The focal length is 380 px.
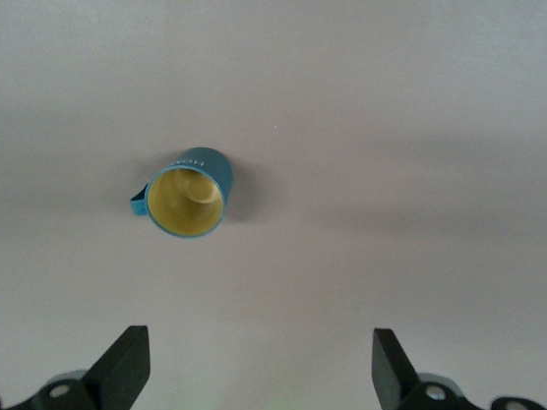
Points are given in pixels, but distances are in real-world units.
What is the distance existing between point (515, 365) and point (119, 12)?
73.9 centimetres

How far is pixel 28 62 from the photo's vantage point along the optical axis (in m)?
0.444

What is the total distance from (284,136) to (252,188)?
80 millimetres

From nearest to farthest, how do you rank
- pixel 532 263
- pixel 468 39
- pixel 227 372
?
1. pixel 468 39
2. pixel 532 263
3. pixel 227 372

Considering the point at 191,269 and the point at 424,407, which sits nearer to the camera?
the point at 424,407

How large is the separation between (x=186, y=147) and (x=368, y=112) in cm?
22.7

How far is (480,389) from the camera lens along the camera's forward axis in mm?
603

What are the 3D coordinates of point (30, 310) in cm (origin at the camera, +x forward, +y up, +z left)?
(57.2, -15.4, 35.7)

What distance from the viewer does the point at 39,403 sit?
0.104 metres

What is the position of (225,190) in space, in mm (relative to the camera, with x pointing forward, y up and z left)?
(429, 17, 53)

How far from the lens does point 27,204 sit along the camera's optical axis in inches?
20.09

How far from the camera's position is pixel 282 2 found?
41.0 cm

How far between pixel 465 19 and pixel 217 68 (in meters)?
0.284

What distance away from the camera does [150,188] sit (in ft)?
1.333

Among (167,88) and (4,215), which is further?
(4,215)

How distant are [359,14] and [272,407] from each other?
0.595 m

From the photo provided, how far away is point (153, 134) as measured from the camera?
47.1 centimetres

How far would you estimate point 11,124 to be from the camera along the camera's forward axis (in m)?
0.472

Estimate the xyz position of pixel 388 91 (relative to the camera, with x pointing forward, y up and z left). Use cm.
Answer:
(44.0, 13.4, -13.5)

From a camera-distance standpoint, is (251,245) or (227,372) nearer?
(251,245)

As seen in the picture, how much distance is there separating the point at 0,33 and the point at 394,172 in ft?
1.592

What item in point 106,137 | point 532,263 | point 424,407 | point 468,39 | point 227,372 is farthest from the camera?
point 227,372

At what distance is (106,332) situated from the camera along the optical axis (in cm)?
58.3
